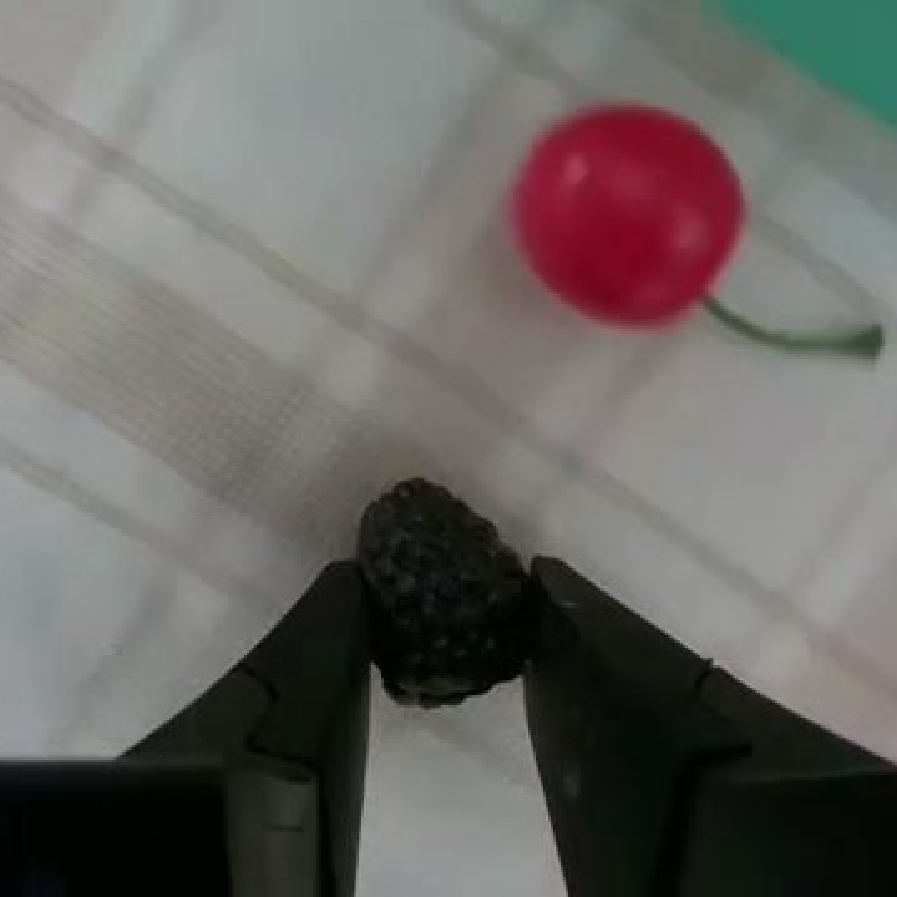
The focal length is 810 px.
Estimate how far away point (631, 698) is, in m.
0.067
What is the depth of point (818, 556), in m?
0.111
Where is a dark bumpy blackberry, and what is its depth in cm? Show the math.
Position in the image: (444, 574)
Edges: (435, 484), (463, 696)
Size in the image = sqrt((463 - 435)^2 + (696 - 484)^2) = 214 px
Real size: about 2.7 cm
Depth = focal length * real size / size in the image = 810 * 2.7 / 214 = 10.2 cm
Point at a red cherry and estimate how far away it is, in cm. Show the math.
Position in the image: (626, 190)
Edges: (531, 153), (720, 268)
Size in the image = sqrt((720 - 531)^2 + (268 - 153)^2) = 221 px
Real size: about 2.4 cm
Depth = focal length * real size / size in the image = 810 * 2.4 / 221 = 8.8 cm
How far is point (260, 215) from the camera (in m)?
0.104
